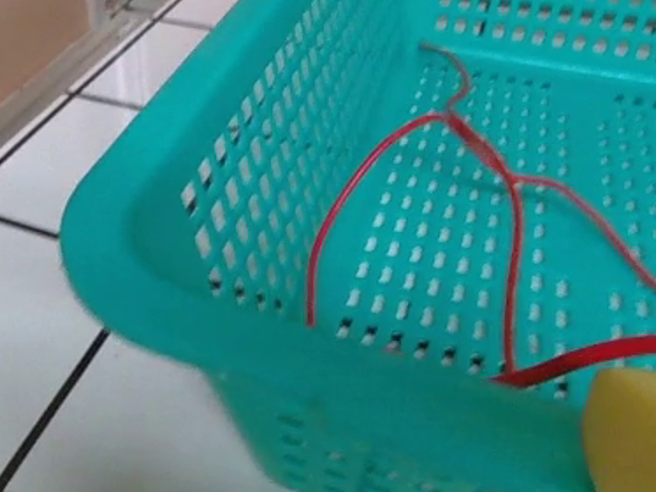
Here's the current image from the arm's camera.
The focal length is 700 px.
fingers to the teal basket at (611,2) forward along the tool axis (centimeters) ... 29.3
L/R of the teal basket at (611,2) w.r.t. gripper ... right
